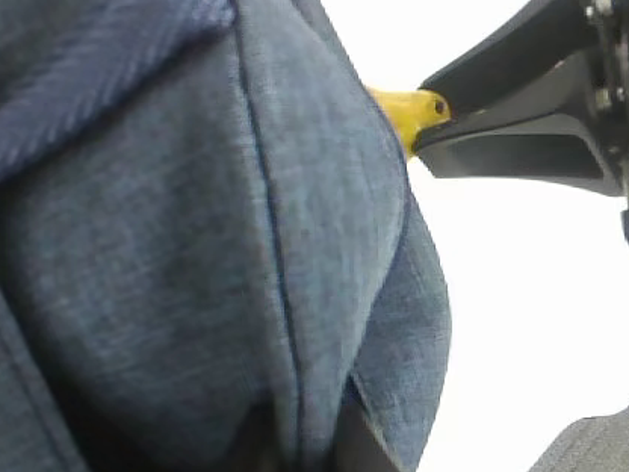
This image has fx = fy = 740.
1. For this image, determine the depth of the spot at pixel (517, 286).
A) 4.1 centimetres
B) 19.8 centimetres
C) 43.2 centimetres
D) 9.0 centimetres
C
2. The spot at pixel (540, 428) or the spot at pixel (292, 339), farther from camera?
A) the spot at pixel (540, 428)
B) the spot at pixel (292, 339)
A
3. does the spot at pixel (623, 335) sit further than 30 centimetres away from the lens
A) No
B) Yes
B
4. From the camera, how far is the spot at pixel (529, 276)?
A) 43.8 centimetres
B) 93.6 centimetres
A
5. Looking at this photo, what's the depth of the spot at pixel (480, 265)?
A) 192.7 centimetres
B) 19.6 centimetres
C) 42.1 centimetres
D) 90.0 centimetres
C
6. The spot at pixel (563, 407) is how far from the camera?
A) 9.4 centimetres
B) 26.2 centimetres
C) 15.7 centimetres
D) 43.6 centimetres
D
